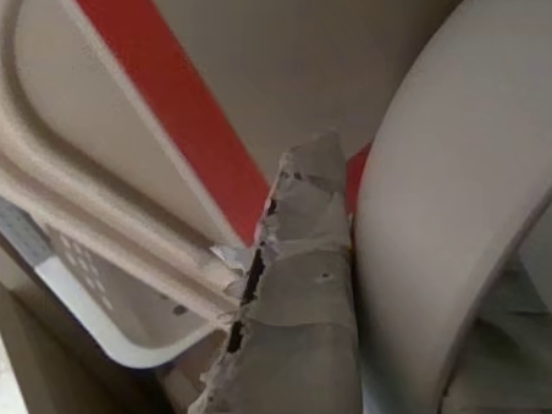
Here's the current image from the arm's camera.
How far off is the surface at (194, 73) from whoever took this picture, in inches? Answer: 4.8 inches
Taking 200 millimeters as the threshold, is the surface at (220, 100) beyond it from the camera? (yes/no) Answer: No
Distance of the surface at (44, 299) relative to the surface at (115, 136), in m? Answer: 0.347 meters
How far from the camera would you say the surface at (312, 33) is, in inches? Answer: 5.1 inches
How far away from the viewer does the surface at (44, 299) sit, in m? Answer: 0.542 meters
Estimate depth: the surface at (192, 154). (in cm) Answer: 12.8 centimeters
